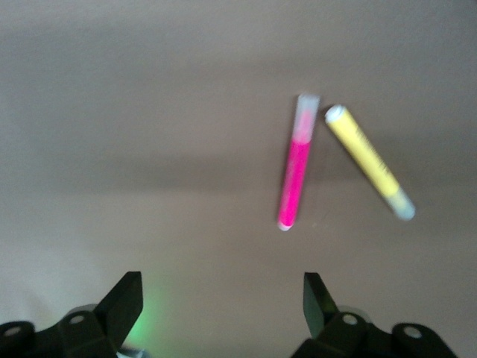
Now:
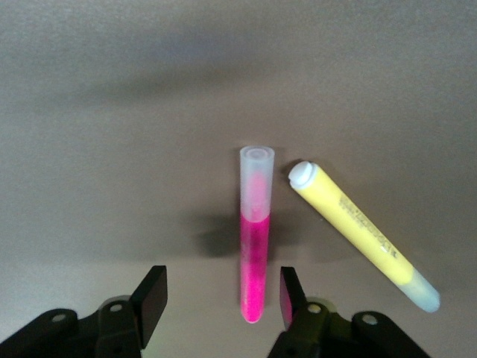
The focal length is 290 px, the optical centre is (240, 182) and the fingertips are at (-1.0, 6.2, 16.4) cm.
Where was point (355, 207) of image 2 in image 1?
[364, 137]
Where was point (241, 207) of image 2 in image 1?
[293, 134]
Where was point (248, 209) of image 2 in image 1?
[298, 135]
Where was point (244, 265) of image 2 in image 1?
[288, 179]
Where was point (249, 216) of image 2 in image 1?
[298, 140]
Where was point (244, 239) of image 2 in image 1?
[291, 157]
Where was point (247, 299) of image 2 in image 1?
[286, 206]
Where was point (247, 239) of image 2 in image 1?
[294, 157]
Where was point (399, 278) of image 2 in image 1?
[386, 192]
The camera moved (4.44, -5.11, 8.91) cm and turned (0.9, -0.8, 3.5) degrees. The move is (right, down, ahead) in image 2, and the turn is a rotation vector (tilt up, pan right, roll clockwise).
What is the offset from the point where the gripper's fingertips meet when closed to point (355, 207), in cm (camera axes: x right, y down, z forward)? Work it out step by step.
Same point in image 1: (364, 137)
Lens distortion: small
Corrected for the turn = (364, 137) rotated by (-0.9, 0.8, -3.5) degrees = (366, 134)
Disparity in y = 134 - 207 = -73 px
Pixels from centre = 134 - 182 = -48 px
Depth = (focal length × move down - pixels from centre × move ahead) / disparity = (290 × (-5.11) - (-48) × 8.91) / (-73) = (-1481.9 - (-427.68)) / (-73) = -1054.22 / (-73) = 14.4 cm
Right of the camera = (x - centre x) × depth / focal length = (355 - 240) × 14.4 / 290 = 5.7 cm
Down from the camera = (y - centre y) × depth / focal length = (207 - 182) × 14.4 / 290 = 1.2 cm
From the fingertips = (right, down, depth) - fingertips = (5.7, 1.2, 14.4) - (-1.0, 6.2, 16.4) = (6.7, -5.0, -2.0) cm
If I closed now, would that point be between the fingertips? no
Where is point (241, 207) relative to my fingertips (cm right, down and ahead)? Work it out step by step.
Same point in image 1: (293, 134)
Lens distortion: small
Corrected for the turn = (293, 134) rotated by (-0.9, 0.8, -3.5) degrees = (294, 135)
Disparity in y = 135 - 207 = -72 px
Pixels from centre = 135 - 182 = -47 px
Depth = (focal length × move down - pixels from centre × move ahead) / disparity = (290 × (-5.11) - (-47) × 8.91) / (-72) = (-1481.9 - (-418.77)) / (-72) = -1063.13 / (-72) = 14.8 cm
Right of the camera = (x - centre x) × depth / focal length = (241 - 240) × 14.8 / 290 = 0.1 cm
Down from the camera = (y - centre y) × depth / focal length = (207 - 182) × 14.8 / 290 = 1.3 cm
From the fingertips = (right, down, depth) - fingertips = (0.1, 1.3, 14.8) - (-1.0, 6.2, 16.4) = (1.1, -4.9, -1.6) cm
If I closed now, would that point be between the fingertips? no
